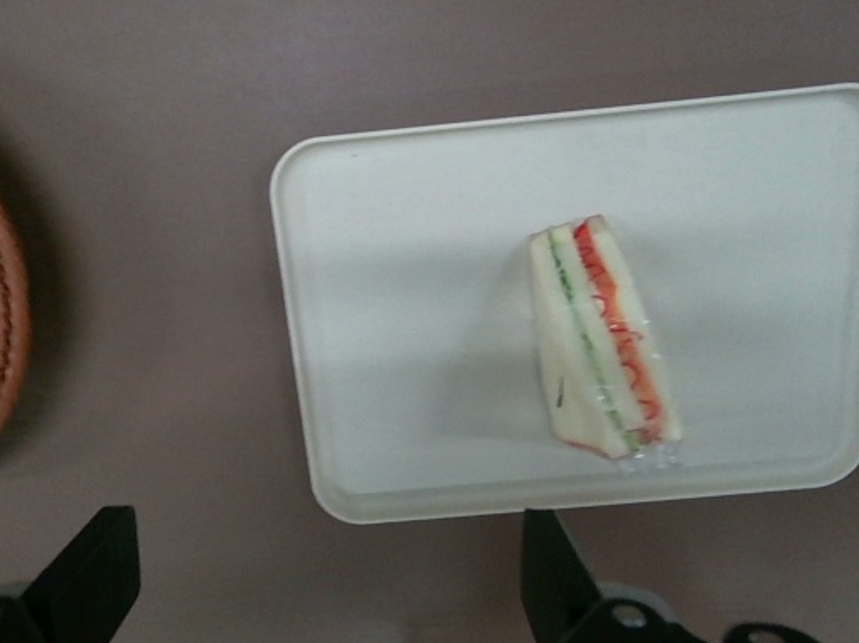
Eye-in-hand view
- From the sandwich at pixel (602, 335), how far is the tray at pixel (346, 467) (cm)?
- Straight line: 20.2 centimeters.
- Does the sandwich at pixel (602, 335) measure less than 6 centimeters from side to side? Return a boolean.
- False
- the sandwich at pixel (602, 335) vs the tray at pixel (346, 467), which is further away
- The more distant is the tray.
